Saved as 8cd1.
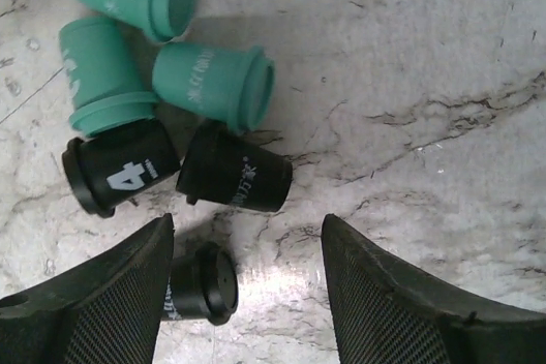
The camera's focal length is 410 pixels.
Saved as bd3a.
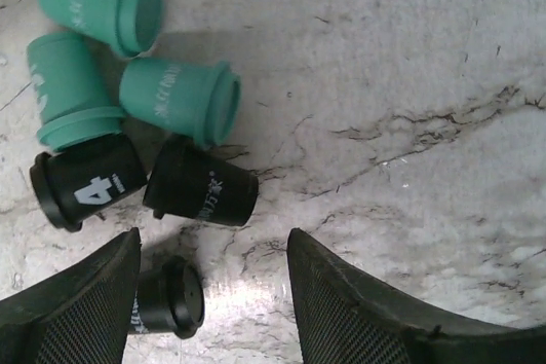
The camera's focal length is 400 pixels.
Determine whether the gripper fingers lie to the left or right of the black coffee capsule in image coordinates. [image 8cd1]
right
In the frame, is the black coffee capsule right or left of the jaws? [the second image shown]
left
